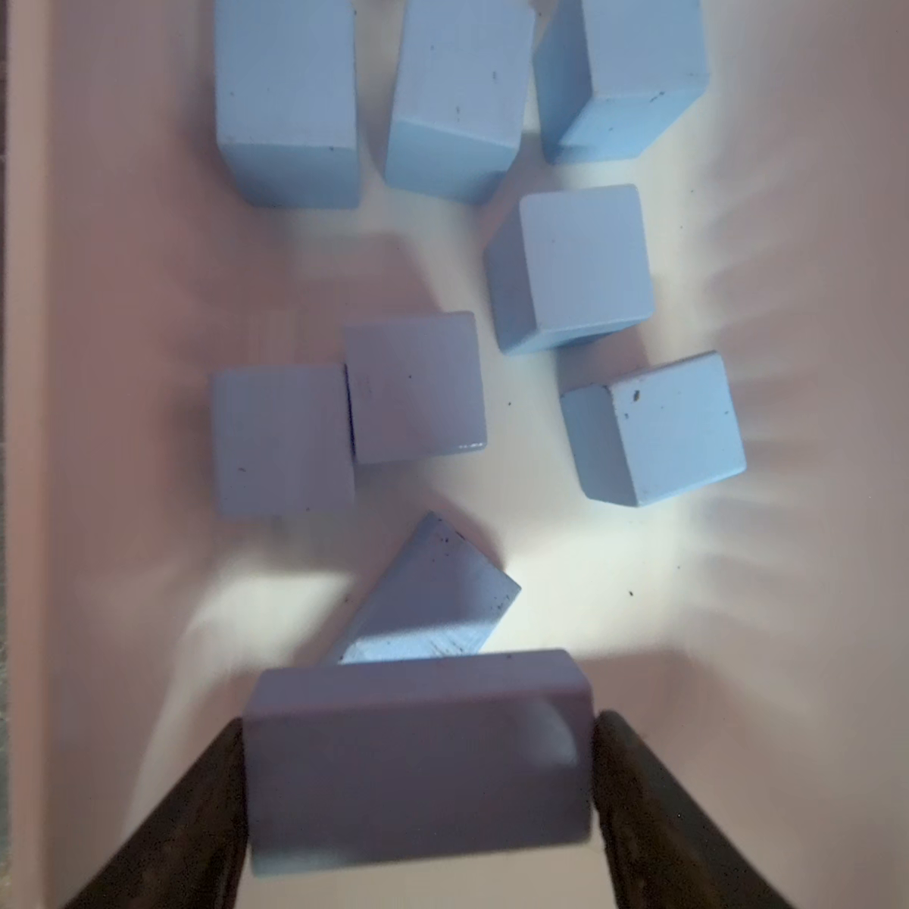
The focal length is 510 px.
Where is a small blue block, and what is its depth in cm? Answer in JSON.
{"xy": [654, 437], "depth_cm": 12.2}
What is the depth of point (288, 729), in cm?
8.2
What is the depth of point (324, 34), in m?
0.109
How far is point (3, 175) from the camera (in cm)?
13.1
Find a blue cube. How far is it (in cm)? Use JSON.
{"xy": [463, 80], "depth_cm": 11.3}
